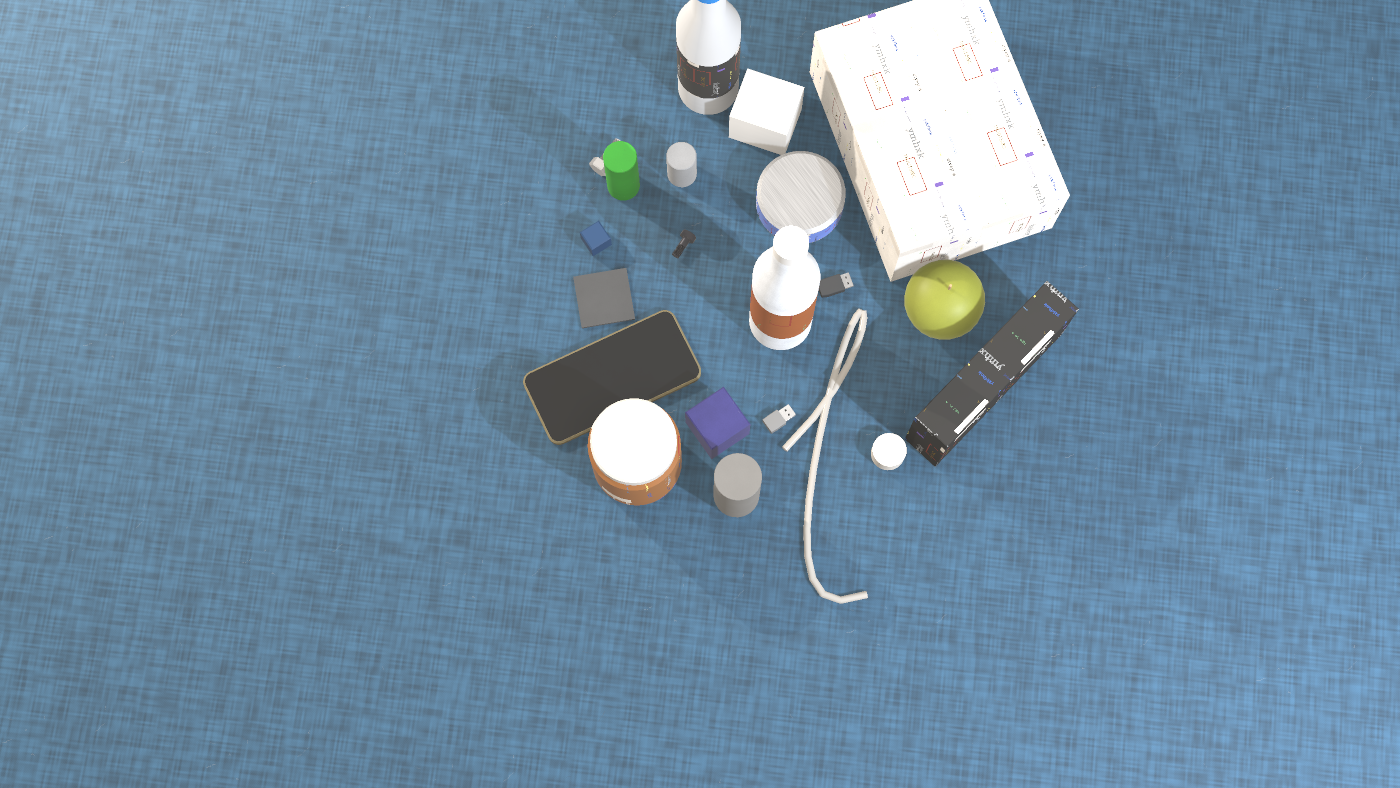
Question: Checking: how far is the cylinder at (737, 484) from my camera right now? Use a full sentence.
Answer: In camera coordinates, the cylinder at (737, 484) has a depth of 5.4 ft.

Question: Checking: how far is the spot at pixel (955, 295) from my camera right now? Use a full sentence.
Answer: In camera coordinates, the spot at pixel (955, 295) has a depth of 5.6 ft.

Question: Checking: how far is the jar at (635, 451) from my camera right now? Use a full sentence.
Answer: In camera coordinates, the jar at (635, 451) has a depth of 5.4 ft.

Question: Checking: how far is the can at (801, 194) from my camera right now? Use a full sentence.
Answer: In camera coordinates, the can at (801, 194) has a depth of 5.8 ft.

Question: Checking: how far is the block at (595, 238) from my camera right now? Use a full sentence.
Answer: In camera coordinates, the block at (595, 238) has a depth of 5.8 ft.

Question: Checking: how far is the spot at pixel (931, 703) from my camera right now? Use a full sentence.
Answer: In camera coordinates, the spot at pixel (931, 703) has a depth of 5.5 ft.

